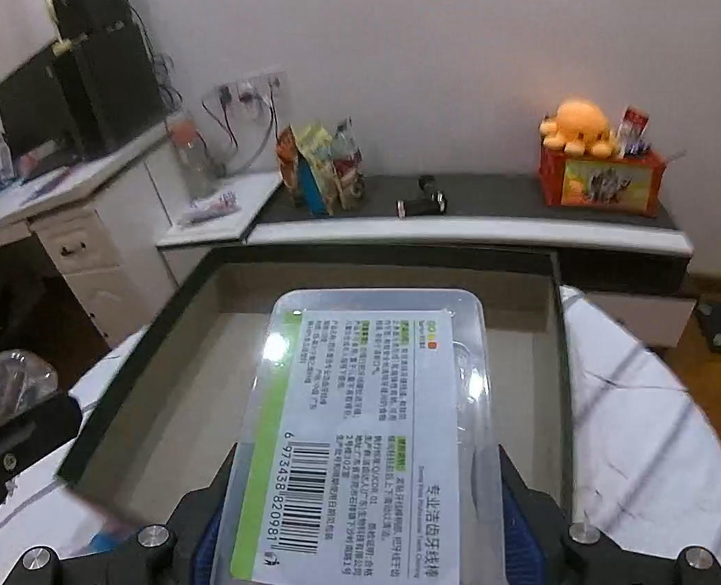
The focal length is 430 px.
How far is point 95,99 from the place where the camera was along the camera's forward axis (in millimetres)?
922

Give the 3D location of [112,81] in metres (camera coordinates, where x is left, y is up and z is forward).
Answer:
(0.696, 0.626, 0.957)

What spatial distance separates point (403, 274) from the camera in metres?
0.32

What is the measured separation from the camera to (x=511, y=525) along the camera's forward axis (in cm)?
7.6

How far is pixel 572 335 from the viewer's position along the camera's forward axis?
0.28 meters

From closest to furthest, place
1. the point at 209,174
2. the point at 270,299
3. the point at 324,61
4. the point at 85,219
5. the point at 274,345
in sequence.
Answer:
the point at 274,345 < the point at 270,299 < the point at 85,219 < the point at 324,61 < the point at 209,174

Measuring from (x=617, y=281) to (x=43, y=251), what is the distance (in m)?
2.55

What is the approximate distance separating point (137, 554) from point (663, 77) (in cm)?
139.2

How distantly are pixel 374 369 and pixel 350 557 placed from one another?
43 mm

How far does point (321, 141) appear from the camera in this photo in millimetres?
1114

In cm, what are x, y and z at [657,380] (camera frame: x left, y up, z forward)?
(-20.5, -5.4, 23.7)

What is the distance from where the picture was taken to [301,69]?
1122mm

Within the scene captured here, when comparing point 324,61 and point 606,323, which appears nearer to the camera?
point 606,323

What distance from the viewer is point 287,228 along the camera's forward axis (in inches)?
43.85

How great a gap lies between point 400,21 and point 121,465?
1.17 m

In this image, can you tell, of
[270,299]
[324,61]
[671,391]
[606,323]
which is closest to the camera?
[671,391]

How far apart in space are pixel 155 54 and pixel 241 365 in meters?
1.31

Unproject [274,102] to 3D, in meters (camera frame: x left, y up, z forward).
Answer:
(0.261, 0.588, 1.200)

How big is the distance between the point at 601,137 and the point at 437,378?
1.06m

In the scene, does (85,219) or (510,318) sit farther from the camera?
(85,219)

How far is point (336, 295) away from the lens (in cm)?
11.4

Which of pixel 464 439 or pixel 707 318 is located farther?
pixel 707 318

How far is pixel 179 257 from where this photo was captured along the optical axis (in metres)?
1.16
